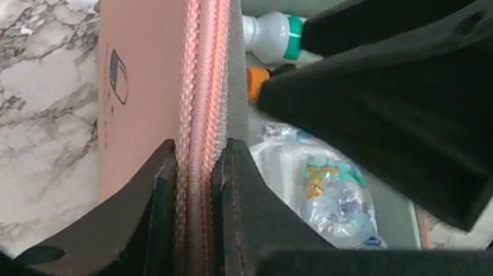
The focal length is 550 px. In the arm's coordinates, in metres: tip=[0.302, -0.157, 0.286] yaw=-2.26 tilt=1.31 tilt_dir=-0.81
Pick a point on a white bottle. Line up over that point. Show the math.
White bottle: at (273, 35)
Spot straight below the gripper: (200, 151)
Gap right in the picture ≈ 0.145 m
Gap up in the picture ≈ 0.174 m
Picture right, in the arm's axes = (cos(yaw), sin(yaw)) = (cos(-2.26), sin(-2.26)) = (-0.636, -0.772)
Picture up, in the arm's axes = (-sin(yaw), cos(yaw)) = (0.772, -0.636)
Move = gap right * picture right + gap up * picture up = 0.145 * (-0.636, -0.772) + 0.174 * (0.772, -0.636) = (0.042, -0.223) m
New position = tip + move = (0.302, -0.157) + (0.042, -0.223) = (0.344, -0.380) m
Distance to move = sqrt(0.042^2 + (-0.223)^2) = 0.227 m
Lined up to begin with (within 0.02 m)? 0.227 >= 0.02, so no
